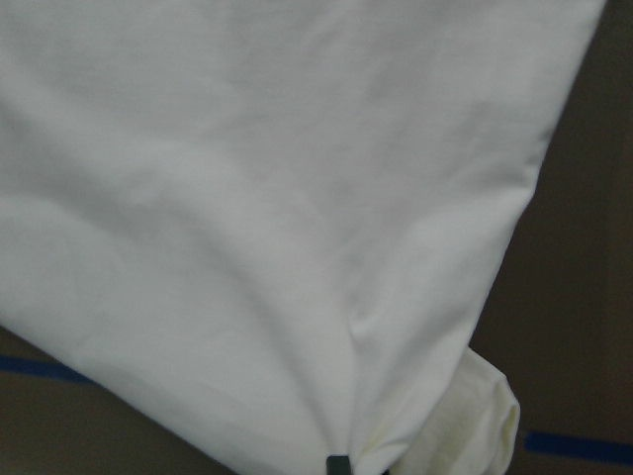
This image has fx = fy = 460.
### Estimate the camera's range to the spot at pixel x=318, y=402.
18.8 centimeters

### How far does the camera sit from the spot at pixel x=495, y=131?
18.1 centimeters

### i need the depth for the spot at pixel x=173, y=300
21.9 centimeters

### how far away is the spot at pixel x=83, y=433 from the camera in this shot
25.2 centimeters

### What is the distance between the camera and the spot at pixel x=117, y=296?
22.5 centimeters

